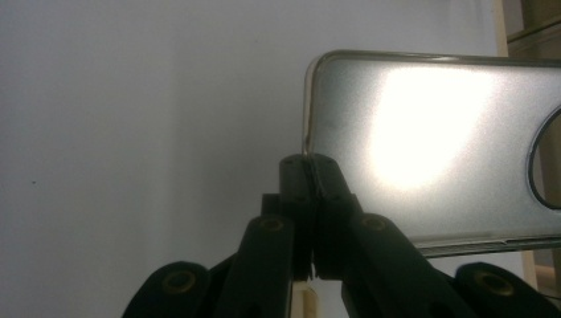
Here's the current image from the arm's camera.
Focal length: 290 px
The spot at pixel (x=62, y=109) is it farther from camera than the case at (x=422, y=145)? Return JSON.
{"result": true}

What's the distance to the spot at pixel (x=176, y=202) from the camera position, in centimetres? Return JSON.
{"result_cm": 14.9}

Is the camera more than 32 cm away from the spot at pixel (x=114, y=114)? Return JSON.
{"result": false}

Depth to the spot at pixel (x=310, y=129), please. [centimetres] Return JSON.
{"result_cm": 9.1}

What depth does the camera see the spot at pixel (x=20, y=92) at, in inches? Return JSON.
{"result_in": 4.7}

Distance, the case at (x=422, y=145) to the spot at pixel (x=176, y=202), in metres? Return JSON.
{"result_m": 0.117}

